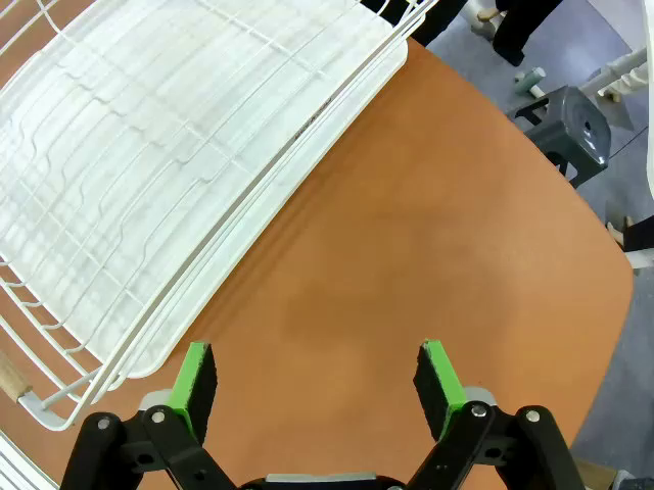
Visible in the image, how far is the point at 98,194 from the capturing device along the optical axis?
281 mm

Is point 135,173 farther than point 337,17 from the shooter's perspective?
No

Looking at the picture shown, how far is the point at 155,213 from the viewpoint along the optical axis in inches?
11.41

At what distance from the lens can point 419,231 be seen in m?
0.335

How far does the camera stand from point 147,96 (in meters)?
0.298

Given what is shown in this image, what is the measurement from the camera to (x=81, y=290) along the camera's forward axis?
0.269 metres

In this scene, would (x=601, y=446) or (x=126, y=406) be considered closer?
(x=126, y=406)

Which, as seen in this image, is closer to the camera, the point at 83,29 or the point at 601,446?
the point at 83,29

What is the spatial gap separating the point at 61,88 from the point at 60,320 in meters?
0.229

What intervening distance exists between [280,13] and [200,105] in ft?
0.450

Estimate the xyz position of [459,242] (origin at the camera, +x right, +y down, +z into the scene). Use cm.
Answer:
(12.7, -0.8, 34.3)

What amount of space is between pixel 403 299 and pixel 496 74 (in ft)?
4.768

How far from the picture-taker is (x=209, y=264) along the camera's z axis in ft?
0.947

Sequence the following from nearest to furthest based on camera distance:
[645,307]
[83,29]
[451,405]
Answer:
[451,405] → [83,29] → [645,307]

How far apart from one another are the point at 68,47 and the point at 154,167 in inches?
7.70

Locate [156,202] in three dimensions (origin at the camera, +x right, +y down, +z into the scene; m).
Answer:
(-0.145, -0.041, 0.291)

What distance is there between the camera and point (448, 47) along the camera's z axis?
4.272 feet

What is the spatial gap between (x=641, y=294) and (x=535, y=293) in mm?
1708

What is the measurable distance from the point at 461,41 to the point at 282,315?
4.993ft

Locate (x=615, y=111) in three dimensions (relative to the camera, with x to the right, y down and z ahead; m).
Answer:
(1.648, -0.797, 1.545)

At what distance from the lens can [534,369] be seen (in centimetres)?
34.8

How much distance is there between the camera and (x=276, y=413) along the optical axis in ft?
0.959

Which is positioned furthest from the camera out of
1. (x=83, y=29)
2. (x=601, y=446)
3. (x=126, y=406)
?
(x=601, y=446)
